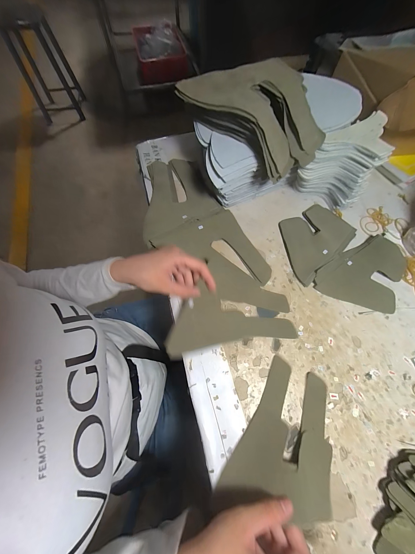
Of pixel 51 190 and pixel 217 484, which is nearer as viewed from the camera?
pixel 217 484

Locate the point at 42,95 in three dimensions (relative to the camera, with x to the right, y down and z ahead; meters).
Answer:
(-1.390, -1.533, 1.805)

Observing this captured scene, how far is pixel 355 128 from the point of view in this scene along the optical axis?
0.339 metres

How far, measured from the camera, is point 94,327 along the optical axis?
0.798 ft

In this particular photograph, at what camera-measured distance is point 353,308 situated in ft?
1.130

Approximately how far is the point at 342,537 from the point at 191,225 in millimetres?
451

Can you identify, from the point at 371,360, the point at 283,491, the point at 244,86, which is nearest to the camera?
the point at 283,491

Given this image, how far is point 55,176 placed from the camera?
5.420 feet

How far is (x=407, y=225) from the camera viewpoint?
39.8 cm

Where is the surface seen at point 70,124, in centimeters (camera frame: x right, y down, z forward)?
(-118.5, -131.3, 184.7)

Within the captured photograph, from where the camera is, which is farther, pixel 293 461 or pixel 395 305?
pixel 395 305

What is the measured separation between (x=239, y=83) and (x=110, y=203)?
1.408 metres

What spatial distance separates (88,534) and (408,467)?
34.2 cm

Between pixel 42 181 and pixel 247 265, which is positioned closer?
pixel 247 265

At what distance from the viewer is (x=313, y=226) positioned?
1.298 ft

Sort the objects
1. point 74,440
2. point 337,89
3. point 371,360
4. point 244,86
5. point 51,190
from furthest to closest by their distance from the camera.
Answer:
point 51,190, point 337,89, point 371,360, point 244,86, point 74,440

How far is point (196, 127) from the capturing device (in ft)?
1.119

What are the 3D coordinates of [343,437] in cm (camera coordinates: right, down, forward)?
(17.6, 20.8, 28.1)

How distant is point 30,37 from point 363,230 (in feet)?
7.983

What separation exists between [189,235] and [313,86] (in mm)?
337

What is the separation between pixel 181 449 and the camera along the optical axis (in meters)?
0.395

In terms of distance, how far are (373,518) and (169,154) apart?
64.9 cm

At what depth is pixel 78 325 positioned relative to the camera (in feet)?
0.740
